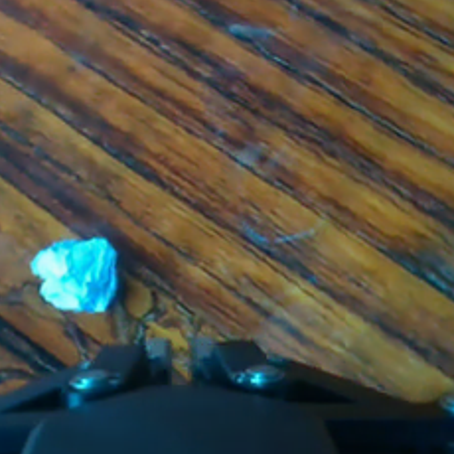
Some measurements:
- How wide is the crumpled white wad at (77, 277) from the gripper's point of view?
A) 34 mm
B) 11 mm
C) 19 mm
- A
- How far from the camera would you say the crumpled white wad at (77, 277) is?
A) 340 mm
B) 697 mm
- A
